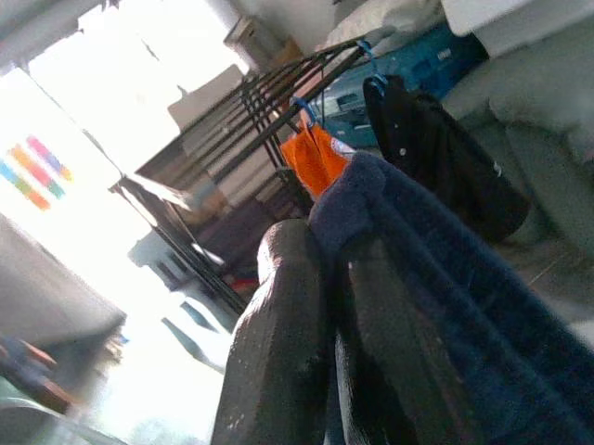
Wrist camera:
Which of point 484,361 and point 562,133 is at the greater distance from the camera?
point 562,133
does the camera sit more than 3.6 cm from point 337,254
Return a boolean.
true
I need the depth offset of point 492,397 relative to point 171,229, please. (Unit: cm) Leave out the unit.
-105.7
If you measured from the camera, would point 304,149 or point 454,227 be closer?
point 454,227
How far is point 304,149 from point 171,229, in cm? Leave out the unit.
55.2
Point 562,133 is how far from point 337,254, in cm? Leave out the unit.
83.8
